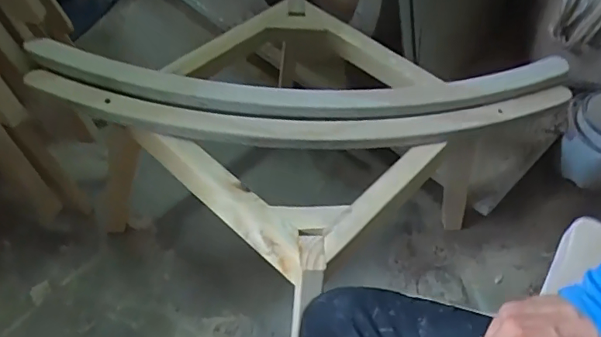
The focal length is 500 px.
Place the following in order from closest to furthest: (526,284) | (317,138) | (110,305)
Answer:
(317,138) → (110,305) → (526,284)

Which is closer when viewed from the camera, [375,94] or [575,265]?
[575,265]

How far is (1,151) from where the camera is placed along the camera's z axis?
87.2cm

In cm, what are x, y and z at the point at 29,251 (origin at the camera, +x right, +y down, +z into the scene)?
(-57.6, 17.6, 105.2)

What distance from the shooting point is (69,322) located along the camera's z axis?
0.92m

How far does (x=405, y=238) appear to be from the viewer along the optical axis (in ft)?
3.91

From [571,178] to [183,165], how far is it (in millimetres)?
1032

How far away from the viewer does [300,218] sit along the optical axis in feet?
2.24

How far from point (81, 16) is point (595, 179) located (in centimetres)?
140.9

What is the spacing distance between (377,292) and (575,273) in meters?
0.20

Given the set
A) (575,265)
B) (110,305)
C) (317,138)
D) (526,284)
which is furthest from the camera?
(526,284)

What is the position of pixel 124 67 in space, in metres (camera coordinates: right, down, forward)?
(-0.264, -0.152, 0.743)

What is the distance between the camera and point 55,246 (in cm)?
105.4

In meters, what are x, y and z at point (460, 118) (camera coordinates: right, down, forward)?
(0.261, -0.081, 0.807)

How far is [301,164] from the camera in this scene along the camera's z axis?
1.09 metres

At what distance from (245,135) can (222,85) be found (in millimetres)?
82

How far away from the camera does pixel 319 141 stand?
0.74 m

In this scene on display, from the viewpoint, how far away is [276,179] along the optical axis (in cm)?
113.1

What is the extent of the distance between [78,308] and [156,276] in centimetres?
15.2

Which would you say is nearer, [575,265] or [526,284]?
[575,265]

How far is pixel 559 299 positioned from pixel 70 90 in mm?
702

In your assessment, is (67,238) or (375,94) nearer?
(375,94)

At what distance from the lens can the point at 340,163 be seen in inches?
43.56
